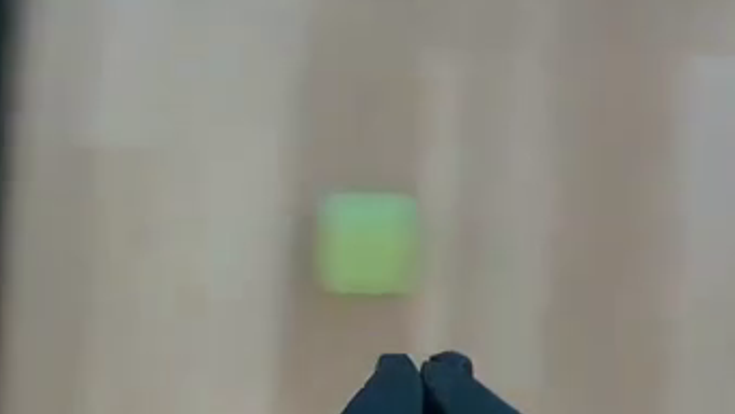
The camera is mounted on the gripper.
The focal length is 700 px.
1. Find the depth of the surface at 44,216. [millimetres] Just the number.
244
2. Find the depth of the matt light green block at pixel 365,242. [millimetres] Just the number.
250
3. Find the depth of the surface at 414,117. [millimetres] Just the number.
257
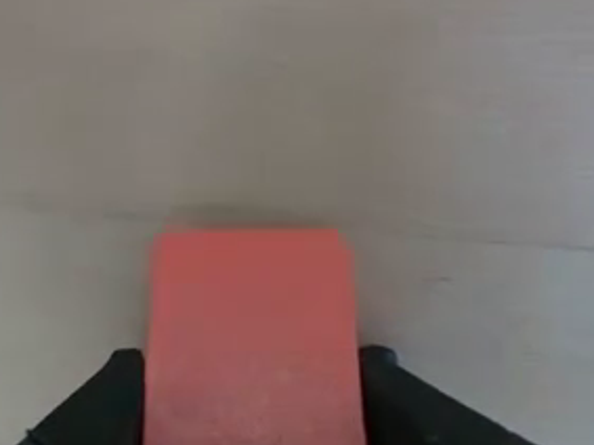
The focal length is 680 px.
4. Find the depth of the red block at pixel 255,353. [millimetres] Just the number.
90
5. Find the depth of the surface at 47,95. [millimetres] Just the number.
102
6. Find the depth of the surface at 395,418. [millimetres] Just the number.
83
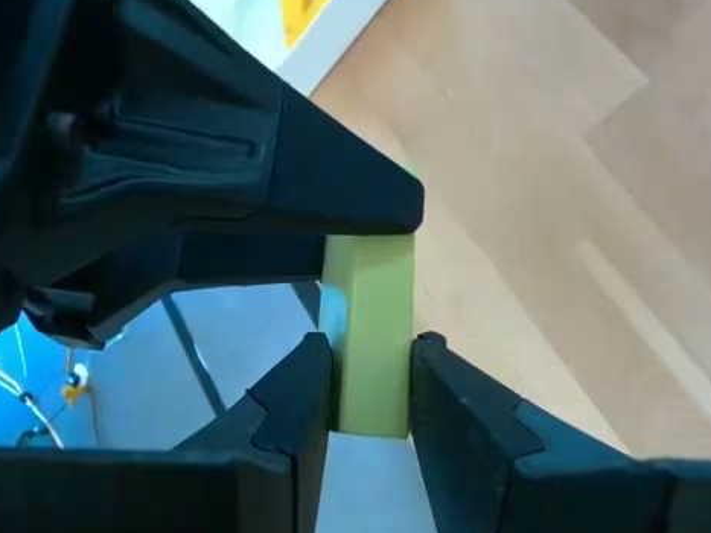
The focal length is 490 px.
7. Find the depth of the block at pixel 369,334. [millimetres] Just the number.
103
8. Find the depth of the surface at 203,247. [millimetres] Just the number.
133
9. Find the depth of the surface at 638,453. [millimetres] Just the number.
307
